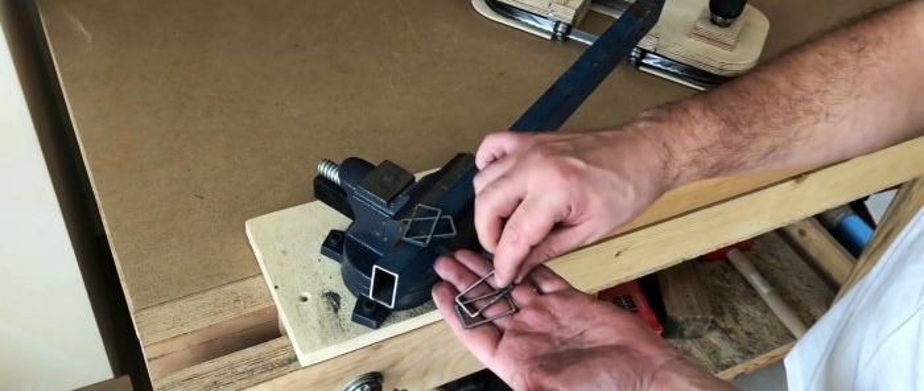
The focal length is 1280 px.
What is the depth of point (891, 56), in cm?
119.8
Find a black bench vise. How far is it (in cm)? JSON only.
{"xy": [395, 229], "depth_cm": 105.8}
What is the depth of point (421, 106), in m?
1.29
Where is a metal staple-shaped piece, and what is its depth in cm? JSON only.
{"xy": [490, 303], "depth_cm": 109.7}
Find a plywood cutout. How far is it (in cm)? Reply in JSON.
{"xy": [317, 285], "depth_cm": 108.5}
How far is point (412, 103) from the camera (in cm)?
128.9
